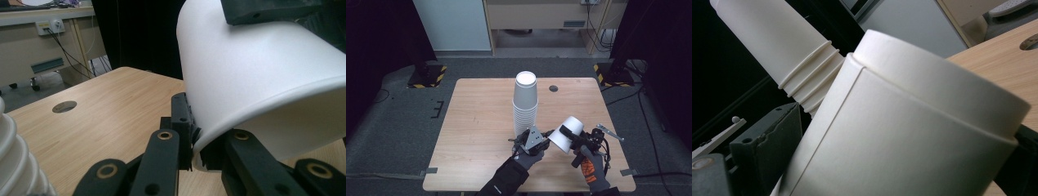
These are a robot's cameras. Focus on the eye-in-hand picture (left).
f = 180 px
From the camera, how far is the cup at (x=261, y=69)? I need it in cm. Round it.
7 cm.
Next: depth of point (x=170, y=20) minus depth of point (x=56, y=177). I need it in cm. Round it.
99 cm.
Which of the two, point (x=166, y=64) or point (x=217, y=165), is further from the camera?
Point (x=166, y=64).
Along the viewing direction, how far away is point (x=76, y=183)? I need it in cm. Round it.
23 cm.
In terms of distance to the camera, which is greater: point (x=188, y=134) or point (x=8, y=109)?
Point (x=8, y=109).
